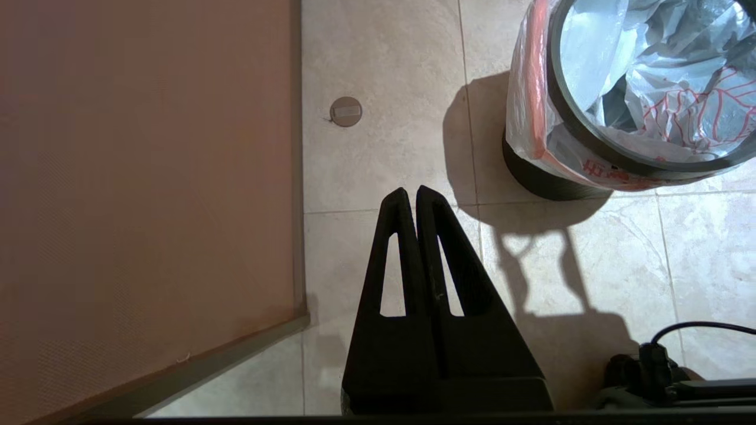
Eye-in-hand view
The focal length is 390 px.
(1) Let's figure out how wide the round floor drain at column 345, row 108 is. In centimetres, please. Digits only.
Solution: 5.7
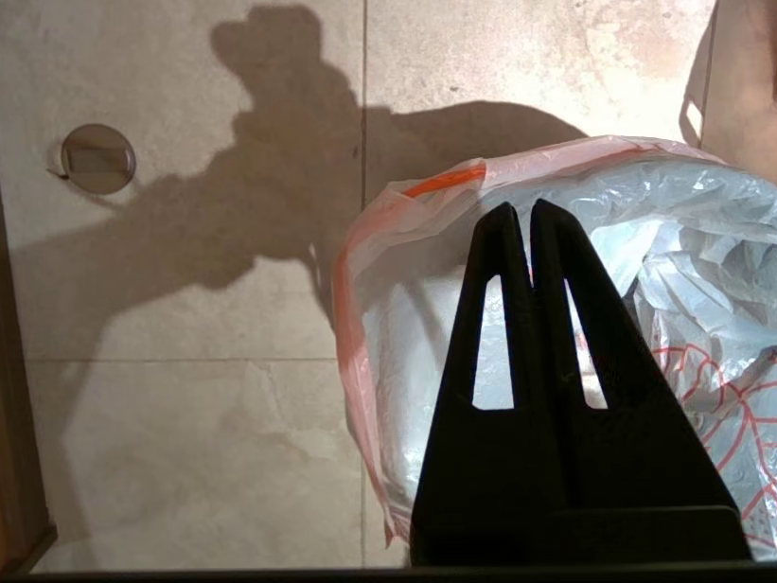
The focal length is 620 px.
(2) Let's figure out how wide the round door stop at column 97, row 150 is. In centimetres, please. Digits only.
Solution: 6.3
